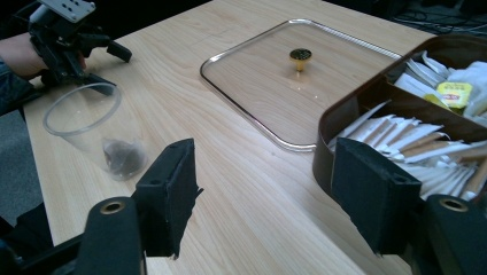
Is the cup located at (102,134)'s width under 10 centimetres?
yes
